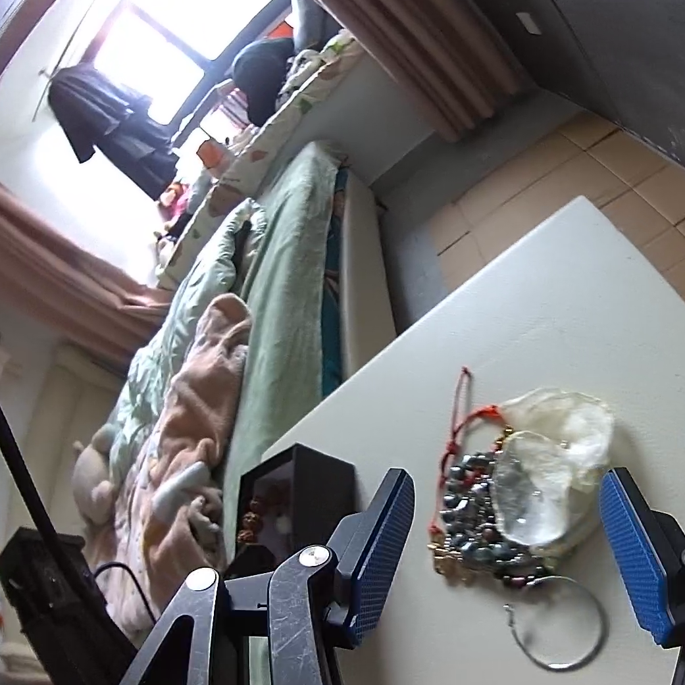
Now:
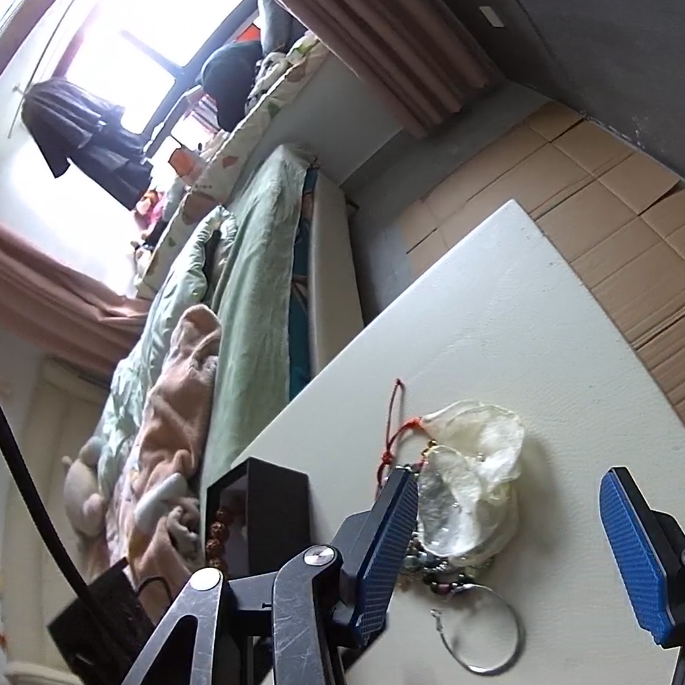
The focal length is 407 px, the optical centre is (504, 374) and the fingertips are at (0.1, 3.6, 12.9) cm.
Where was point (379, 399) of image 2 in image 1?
[441, 388]
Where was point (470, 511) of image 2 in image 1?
[558, 498]
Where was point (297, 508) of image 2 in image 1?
[342, 500]
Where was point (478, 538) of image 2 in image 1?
[564, 526]
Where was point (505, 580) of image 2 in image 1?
[588, 570]
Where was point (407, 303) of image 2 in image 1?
[472, 293]
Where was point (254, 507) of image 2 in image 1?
[299, 495]
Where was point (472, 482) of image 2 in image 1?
[560, 468]
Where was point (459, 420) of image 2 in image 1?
[541, 407]
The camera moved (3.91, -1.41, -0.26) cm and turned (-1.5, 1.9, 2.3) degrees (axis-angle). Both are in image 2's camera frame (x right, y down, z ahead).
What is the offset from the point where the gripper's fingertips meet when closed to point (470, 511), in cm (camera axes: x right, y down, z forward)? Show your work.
In image 1: (558, 498)
Lens distortion: small
Without the rotation = (558, 498) rotated by (1.5, -1.9, -2.3) degrees = (549, 484)
Shift in x = 549 - 470 = 79 px
Pixels from centre = 549 - 504 = 45 px
Depth = (focal length × move right - pixels from centre × move ahead) / shift = (407 × 3.91 - 45 × (-0.26)) / 79 = (1591.37 - (-11.7)) / 79 = 1603.07 / 79 = 20.3 cm
Right of the camera ≈ -1.8 cm
Down from the camera ≈ 7.1 cm
Offset = (right, down, depth) - fingertips = (-1.8, 7.1, 20.3) - (0.1, 3.6, 12.9) = (-1.9, 3.5, 7.4) cm
Would the fingertips close on that exact spot? no
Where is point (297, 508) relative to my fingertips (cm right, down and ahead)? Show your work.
In image 1: (342, 500)
Lens distortion: too large to triangulate
Estimated depth ≈ 29.0 cm
Right of the camera ≈ -17.0 cm
Down from the camera ≈ 11.0 cm
Offset = (right, down, depth) - fingertips = (-17.0, 11.0, 29.0) - (0.1, 3.6, 12.9) = (-17.1, 7.4, 16.1) cm
Would the fingertips close on that exact spot? no
